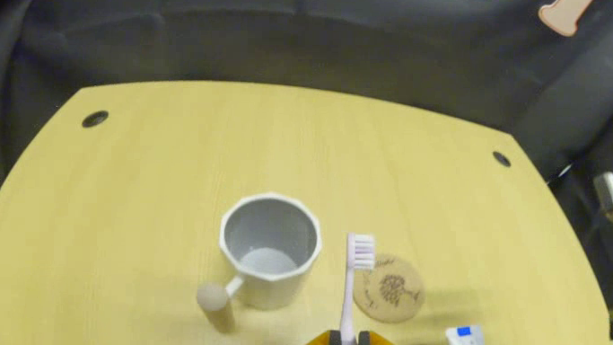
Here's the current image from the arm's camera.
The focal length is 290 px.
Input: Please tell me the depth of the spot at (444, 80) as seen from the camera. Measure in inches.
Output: 23.4 inches
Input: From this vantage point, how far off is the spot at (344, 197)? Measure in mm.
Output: 389 millimeters
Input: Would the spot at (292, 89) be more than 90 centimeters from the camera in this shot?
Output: no
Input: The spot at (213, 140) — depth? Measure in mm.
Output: 438 millimeters
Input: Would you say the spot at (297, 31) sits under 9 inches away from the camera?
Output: no
